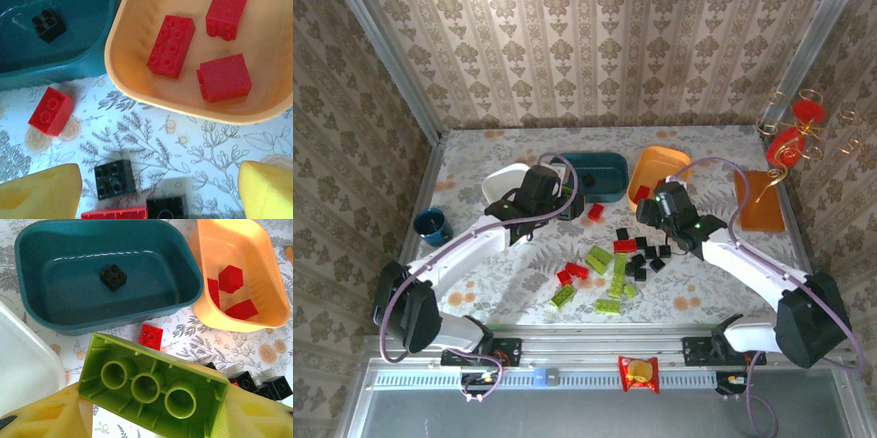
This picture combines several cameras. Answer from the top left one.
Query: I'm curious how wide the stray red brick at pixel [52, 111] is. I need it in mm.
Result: Maybe 37 mm.
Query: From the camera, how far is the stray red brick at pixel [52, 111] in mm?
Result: The stray red brick at pixel [52, 111] sits about 258 mm away.
